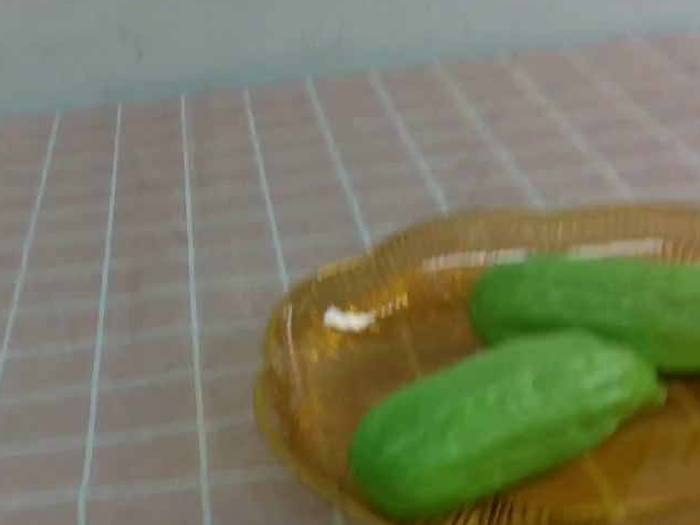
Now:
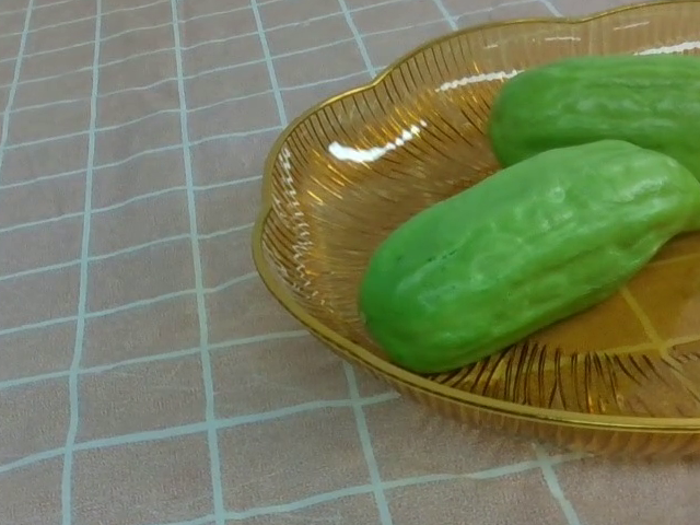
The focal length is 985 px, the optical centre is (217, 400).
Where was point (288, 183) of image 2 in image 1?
[288, 340]
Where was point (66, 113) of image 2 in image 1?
[82, 246]
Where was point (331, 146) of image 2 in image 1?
[328, 310]
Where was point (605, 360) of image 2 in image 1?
[566, 522]
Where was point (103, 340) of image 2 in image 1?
[110, 465]
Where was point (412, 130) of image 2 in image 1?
[399, 301]
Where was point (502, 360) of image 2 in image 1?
[475, 511]
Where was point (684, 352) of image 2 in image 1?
[637, 519]
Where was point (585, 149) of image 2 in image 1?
[554, 332]
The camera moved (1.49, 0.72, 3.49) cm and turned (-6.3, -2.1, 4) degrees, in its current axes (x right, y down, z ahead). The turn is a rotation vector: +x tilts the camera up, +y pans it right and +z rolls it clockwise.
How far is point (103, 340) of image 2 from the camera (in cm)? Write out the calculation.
Match in image 1: (110, 465)
Lens distortion: small
With the camera's turn undone = (110, 465) rotated by (6.3, 2.1, -4) degrees = (148, 363)
Disparity in x = 148 - 103 = 45 px
Pixels from centre = 148 - 217 = -69 px
Depth = (focal length * move right - pixels from centre * move ahead) / disparity = (985 * 1.49 - (-69) * 3.49) / 45 = (1467.65 - (-240.81)) / 45 = 1708.46 / 45 = 38.0 cm
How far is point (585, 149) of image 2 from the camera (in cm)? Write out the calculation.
Match in image 1: (554, 332)
Lens distortion: small
With the camera's turn undone = (554, 332) rotated by (6.3, 2.1, -4) degrees = (591, 195)
Disparity in y = 195 - 149 = 46 px
Pixels from centre = 195 - 400 = -205 px
Depth = (focal length * move down - pixels from centre * move ahead) / disparity = (985 * 0.72 - (-205) * 3.49) / 46 = (709.2 - (-715.45)) / 46 = 1424.65 / 46 = 31.0 cm
